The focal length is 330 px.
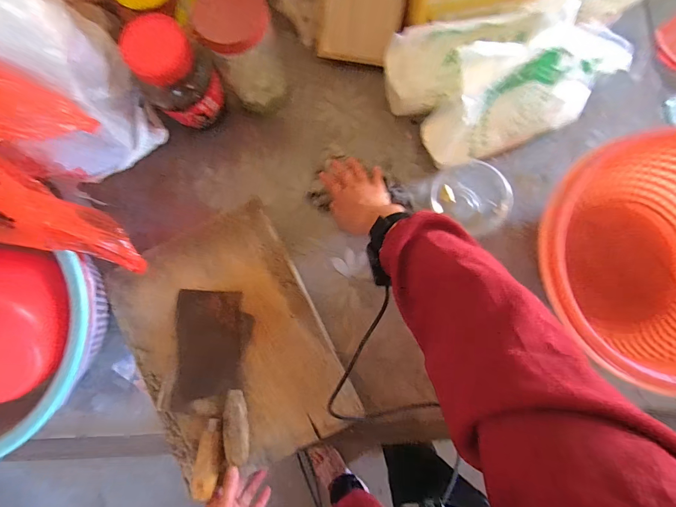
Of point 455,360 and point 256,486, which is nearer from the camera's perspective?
point 455,360

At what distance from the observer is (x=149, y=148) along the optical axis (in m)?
0.511

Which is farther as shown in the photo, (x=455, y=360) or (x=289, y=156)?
(x=289, y=156)

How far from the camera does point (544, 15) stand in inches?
17.13

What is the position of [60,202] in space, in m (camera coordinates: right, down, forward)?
(-0.344, -0.063, 0.411)

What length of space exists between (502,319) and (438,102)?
0.405m

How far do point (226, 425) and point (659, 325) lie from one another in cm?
66.3

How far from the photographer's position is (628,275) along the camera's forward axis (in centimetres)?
53.1

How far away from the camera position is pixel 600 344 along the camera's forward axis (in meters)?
0.401

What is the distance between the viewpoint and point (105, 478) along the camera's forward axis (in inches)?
49.59

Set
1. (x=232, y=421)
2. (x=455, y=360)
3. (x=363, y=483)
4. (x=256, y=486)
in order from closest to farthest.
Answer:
(x=455, y=360) < (x=232, y=421) < (x=256, y=486) < (x=363, y=483)

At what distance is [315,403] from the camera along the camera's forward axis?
0.495 m

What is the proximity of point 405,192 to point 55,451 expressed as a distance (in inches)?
62.95

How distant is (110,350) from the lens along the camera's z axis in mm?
542

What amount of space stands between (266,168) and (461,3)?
0.372 metres

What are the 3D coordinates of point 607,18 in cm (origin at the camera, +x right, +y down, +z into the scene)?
(42.6, -37.2, 52.4)

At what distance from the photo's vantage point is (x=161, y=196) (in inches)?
22.52

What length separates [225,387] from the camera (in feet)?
1.633

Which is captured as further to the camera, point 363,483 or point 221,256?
point 363,483

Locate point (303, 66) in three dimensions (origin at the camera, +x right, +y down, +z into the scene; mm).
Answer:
(-61, -327, 578)

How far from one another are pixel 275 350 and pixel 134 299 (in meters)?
0.241

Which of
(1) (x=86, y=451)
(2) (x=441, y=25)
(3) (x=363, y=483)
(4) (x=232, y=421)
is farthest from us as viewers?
(1) (x=86, y=451)

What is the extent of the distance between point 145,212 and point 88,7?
1.032 feet
